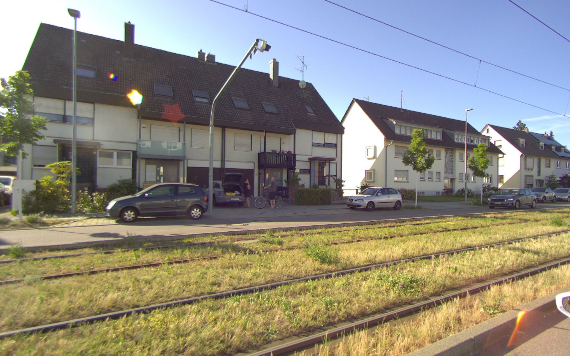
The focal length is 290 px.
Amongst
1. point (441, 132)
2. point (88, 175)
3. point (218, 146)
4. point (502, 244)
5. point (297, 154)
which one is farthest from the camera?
point (441, 132)

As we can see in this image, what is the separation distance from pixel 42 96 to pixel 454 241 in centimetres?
2213

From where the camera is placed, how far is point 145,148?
752 inches

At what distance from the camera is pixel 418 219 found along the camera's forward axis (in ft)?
38.9

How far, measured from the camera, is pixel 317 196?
2013 centimetres

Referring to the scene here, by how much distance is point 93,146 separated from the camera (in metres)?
18.5

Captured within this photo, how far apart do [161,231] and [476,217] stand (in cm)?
1221

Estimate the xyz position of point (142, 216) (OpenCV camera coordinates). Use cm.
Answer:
(-586, 142, 1185)

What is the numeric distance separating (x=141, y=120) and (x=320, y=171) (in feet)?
51.0

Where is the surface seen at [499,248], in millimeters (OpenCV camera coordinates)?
(4683, 1449, 6445)

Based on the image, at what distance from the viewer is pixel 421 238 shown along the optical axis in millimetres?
7517

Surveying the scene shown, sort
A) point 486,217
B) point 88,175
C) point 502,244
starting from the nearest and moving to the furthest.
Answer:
point 502,244, point 486,217, point 88,175

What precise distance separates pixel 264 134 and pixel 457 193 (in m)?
23.2

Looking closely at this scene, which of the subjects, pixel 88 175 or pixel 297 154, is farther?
pixel 297 154

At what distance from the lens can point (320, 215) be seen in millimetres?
13352

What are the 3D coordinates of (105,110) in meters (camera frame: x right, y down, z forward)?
(-11.73, -4.36, 18.91)

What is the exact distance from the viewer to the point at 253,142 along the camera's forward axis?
79.4 feet

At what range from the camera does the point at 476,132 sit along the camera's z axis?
1629 inches

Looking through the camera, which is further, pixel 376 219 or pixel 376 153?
pixel 376 153

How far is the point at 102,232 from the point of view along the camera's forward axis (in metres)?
8.17

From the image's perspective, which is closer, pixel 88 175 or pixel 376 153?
pixel 88 175

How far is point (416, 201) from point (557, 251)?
17.1 meters

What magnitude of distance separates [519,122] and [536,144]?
34316 millimetres
